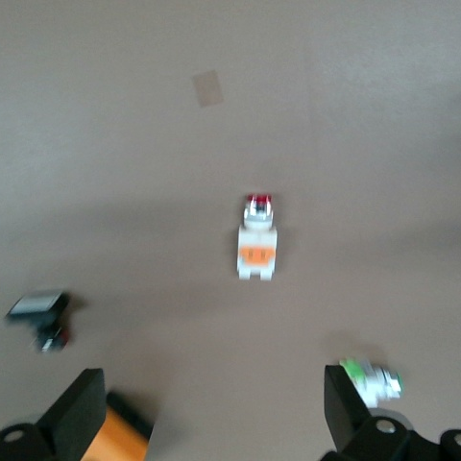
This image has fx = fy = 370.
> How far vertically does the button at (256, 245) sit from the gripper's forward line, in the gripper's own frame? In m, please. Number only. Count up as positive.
+0.035
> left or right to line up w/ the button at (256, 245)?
right
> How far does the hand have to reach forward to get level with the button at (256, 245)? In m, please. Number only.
0.198
